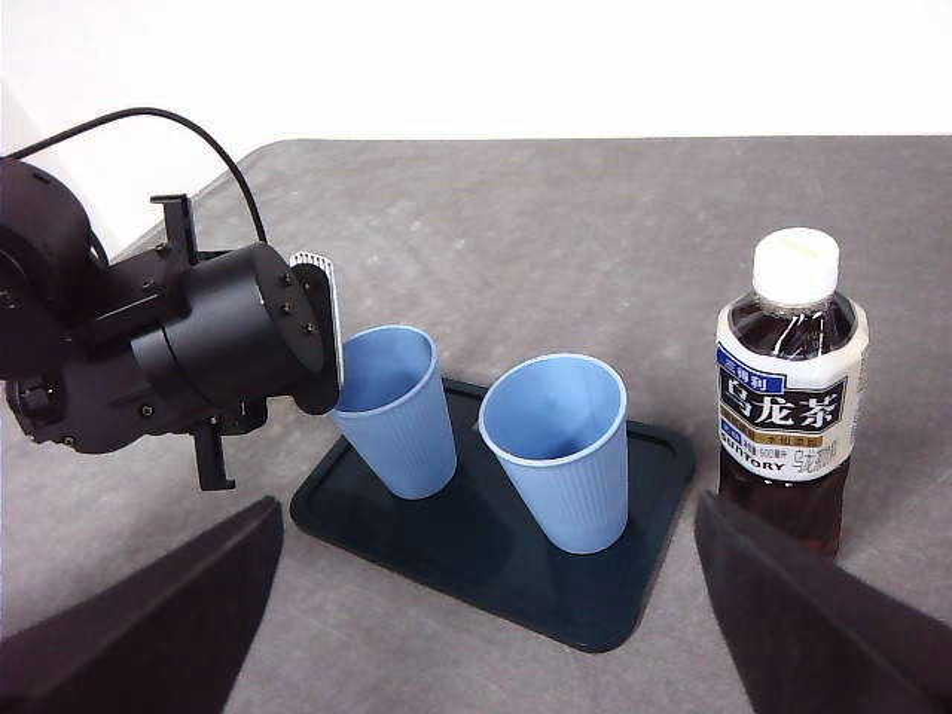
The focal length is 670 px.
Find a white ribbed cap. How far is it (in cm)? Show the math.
Pixel: (798, 259)
Opposite edges: (795, 228), (795, 305)
Apparent size = 305 − 228 = 77 px
True size ≈ 3.3 cm
Depth = focal length × true size ÷ apparent size = 670 × 3.3 ÷ 77 = 28.7 cm
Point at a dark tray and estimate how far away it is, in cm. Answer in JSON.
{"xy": [467, 542], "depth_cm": 44.3}
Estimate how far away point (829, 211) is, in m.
0.599
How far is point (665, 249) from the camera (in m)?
0.619
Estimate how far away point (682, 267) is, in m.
0.596
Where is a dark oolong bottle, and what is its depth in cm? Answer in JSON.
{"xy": [795, 338], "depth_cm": 27.1}
